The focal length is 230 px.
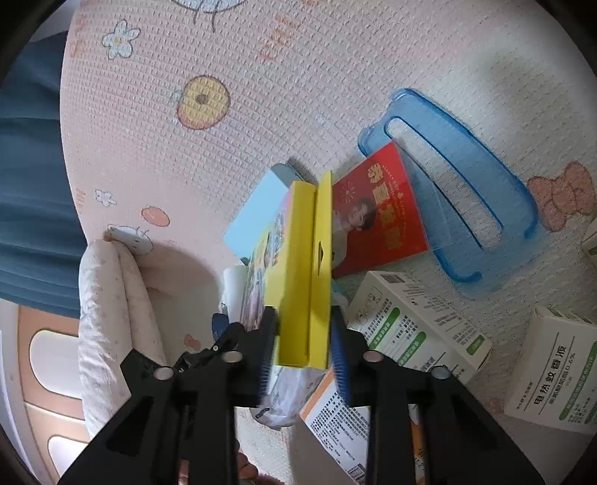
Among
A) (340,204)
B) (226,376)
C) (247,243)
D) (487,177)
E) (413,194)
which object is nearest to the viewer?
(226,376)

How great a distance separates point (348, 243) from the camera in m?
0.200

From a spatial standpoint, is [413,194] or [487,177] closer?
[487,177]

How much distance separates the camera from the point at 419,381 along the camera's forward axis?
6.5cm

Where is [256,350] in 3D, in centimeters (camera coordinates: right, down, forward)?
(-1.7, 4.4, 8.6)

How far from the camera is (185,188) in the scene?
299mm

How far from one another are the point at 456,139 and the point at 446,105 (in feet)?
0.108

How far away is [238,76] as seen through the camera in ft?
0.560

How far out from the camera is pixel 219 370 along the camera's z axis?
6.9 cm

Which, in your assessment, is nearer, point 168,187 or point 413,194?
point 413,194

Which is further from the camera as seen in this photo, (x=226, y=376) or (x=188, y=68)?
(x=188, y=68)

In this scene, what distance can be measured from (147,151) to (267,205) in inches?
7.58

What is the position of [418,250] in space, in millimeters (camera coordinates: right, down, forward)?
(80, 5, 140)

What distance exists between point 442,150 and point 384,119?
6.4 centimetres

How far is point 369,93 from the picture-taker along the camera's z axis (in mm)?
163

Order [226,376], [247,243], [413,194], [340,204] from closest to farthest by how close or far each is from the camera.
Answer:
1. [226,376]
2. [413,194]
3. [340,204]
4. [247,243]

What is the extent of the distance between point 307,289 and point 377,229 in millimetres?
78

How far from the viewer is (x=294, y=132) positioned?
0.665 feet

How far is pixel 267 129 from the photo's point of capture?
0.207 metres

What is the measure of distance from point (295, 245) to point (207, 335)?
54.7 cm

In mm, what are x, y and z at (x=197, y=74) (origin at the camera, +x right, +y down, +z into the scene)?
(-101, -171, 170)

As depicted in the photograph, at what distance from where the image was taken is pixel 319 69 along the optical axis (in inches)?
6.09

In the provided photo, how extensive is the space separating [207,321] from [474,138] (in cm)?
64.3
